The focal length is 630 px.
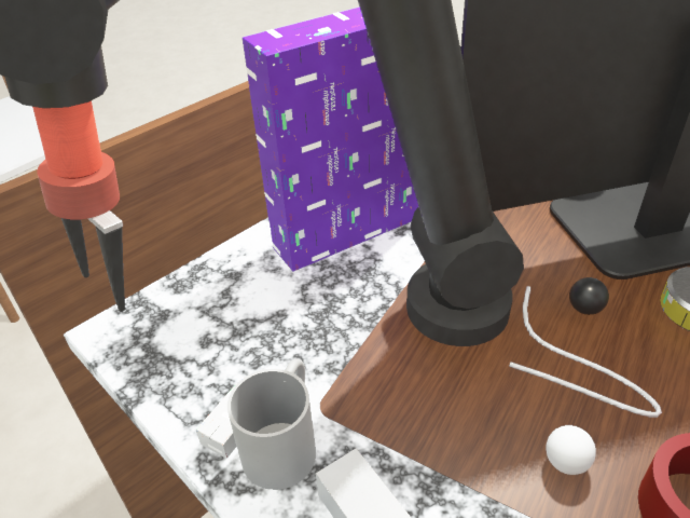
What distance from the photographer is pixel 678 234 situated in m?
0.817

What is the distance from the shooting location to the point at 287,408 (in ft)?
2.010

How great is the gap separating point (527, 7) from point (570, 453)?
41.3cm

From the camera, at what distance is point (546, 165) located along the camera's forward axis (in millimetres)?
729

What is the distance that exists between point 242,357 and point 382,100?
13.11 inches

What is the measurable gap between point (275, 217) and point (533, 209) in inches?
14.39

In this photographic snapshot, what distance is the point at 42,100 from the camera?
0.446m

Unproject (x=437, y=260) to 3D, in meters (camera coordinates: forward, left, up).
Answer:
(0.642, -0.094, -0.002)

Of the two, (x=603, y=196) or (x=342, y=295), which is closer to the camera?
(x=342, y=295)

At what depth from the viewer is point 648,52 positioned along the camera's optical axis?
664 millimetres

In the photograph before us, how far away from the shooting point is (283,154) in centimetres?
69.5

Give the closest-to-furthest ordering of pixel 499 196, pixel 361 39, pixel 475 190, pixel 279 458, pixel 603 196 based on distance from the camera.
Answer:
pixel 279 458 < pixel 475 190 < pixel 361 39 < pixel 499 196 < pixel 603 196

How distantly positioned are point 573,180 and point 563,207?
121 millimetres

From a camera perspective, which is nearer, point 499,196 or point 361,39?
point 361,39

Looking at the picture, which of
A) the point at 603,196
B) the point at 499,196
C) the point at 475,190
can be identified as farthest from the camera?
the point at 603,196

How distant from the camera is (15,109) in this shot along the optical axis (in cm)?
192.7

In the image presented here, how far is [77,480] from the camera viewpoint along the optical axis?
1483 mm

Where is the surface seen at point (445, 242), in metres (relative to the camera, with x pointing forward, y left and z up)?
(0.634, -0.101, 0.017)

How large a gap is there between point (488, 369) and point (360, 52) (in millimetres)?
366

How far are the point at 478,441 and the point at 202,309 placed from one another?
35.7 cm

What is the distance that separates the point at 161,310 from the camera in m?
0.764

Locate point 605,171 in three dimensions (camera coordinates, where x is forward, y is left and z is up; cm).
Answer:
(75.8, -31.3, 10.6)
